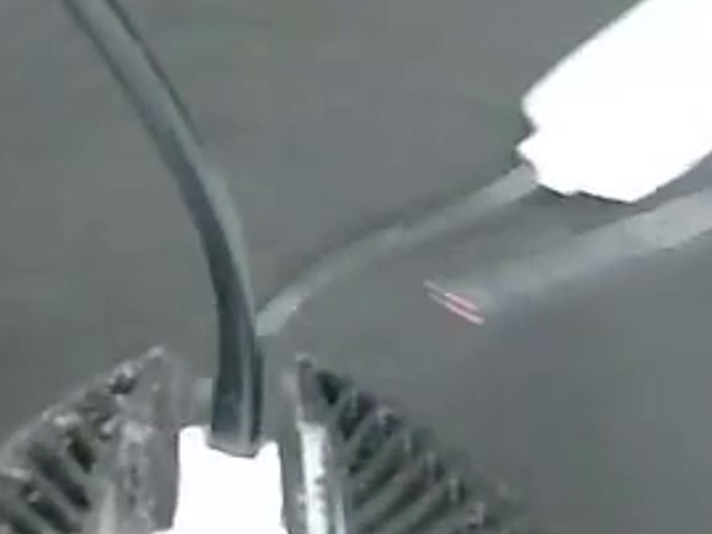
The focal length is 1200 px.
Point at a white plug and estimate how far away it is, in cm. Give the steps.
Position in the image: (673, 80)
Endpoints: (634, 5), (710, 151)
Apparent span = √((710 − 634)² + (151 − 5)²) = 165 px
Actual span ≈ 4.2 cm
Distance = focal length × actual span ÷ apparent span = 1200 × 4.2 ÷ 165 = 30.5 cm
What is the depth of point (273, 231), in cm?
27.5
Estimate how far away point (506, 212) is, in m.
0.291
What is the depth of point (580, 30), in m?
0.292
